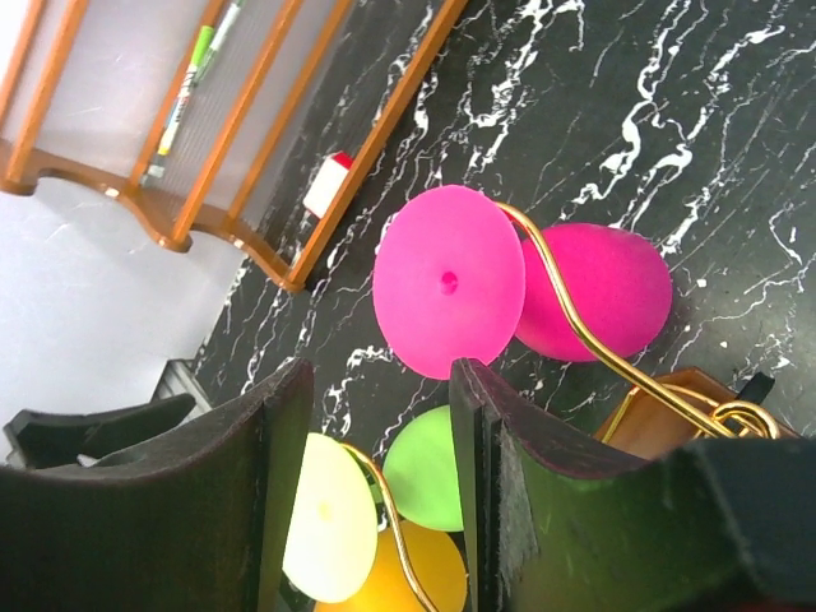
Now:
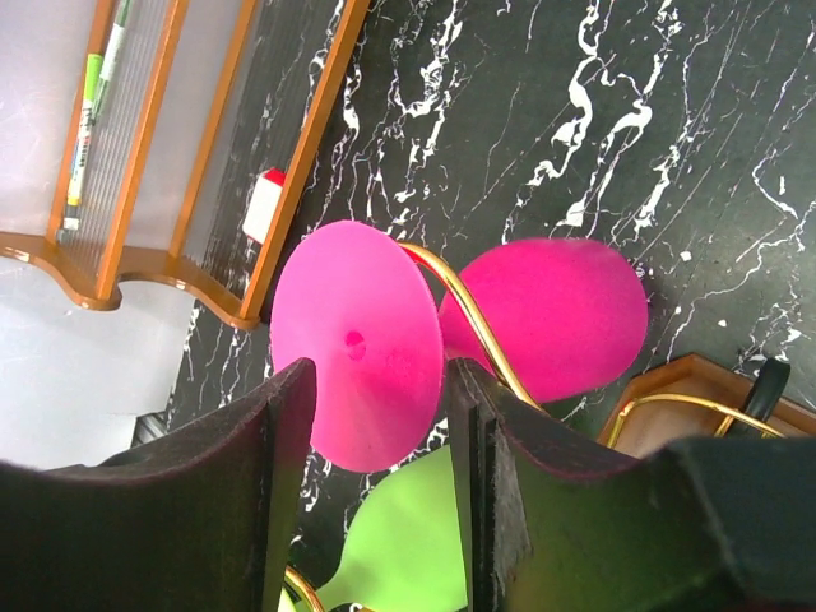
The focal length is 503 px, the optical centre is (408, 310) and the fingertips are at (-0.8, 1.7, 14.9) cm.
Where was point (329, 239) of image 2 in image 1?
[435, 200]
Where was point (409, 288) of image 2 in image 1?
[504, 242]
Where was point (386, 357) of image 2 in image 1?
[476, 293]
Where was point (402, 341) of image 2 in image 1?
[491, 282]
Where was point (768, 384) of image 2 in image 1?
[751, 394]
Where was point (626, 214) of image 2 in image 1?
[655, 240]
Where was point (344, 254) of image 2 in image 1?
[449, 212]
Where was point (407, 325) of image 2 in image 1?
[498, 270]
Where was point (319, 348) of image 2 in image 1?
[416, 284]
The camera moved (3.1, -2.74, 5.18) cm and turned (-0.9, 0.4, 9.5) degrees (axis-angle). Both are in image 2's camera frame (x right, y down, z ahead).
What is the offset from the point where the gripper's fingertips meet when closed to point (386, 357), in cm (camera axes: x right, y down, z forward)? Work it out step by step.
In image 1: (476, 293)
Lens distortion: small
Without the rotation = (476, 293) rotated by (0.9, -0.4, -9.5) degrees = (468, 274)
Parallax in y = 274 - 357 = -83 px
Pixels from centre = 274 - 310 = -36 px
Depth = (focal length * move down - pixels from centre * move ahead) / parallax = (503 * (-2.74) - (-36) * 5.18) / (-83) = (-1378.22 - (-186.48)) / (-83) = -1191.74 / (-83) = 14.4 cm
Right of the camera = (x - centre x) * depth / focal length = (386 - 408) * 14.4 / 503 = -0.6 cm
Down from the camera = (y - centre y) * depth / focal length = (357 - 310) * 14.4 / 503 = 1.3 cm
From the fingertips = (right, down, depth) - fingertips = (-0.6, 1.3, 14.4) - (-0.8, 1.7, 14.9) = (0.2, -0.4, -0.5) cm
Would the fingertips close on that exact spot? yes
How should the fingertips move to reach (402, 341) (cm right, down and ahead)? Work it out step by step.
In image 1: (491, 282)
Lens distortion: small
Without the rotation = (491, 282) rotated by (0.9, -0.4, -9.5) degrees = (481, 261)
Parallax in y = 261 - 341 = -80 px
Pixels from centre = 261 - 310 = -49 px
Depth = (focal length * move down - pixels from centre * move ahead) / parallax = (503 * (-2.74) - (-49) * 5.18) / (-80) = (-1378.22 - (-253.82)) / (-80) = -1124.4 / (-80) = 14.1 cm
Right of the camera = (x - centre x) * depth / focal length = (402 - 408) * 14.1 / 503 = -0.2 cm
Down from the camera = (y - centre y) * depth / focal length = (341 - 310) * 14.1 / 503 = 0.9 cm
From the fingertips = (right, down, depth) - fingertips = (-0.2, 0.9, 14.1) - (-0.8, 1.7, 14.9) = (0.6, -0.8, -0.8) cm
Would the fingertips close on that exact spot? maybe
